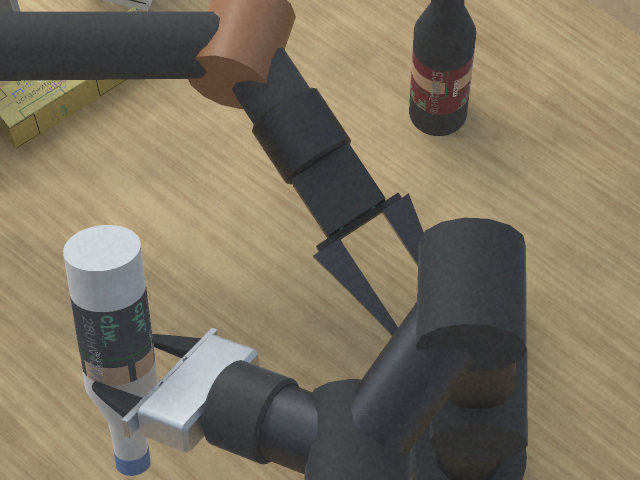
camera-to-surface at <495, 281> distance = 1.2 metres.
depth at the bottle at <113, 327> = 1.3 metres.
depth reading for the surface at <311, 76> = 1.7 metres.
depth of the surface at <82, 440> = 1.5 metres.
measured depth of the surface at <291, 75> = 1.5 metres.
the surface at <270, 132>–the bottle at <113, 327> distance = 0.3 metres.
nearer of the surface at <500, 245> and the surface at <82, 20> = The surface at <500, 245>.
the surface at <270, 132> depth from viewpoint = 1.4 metres.
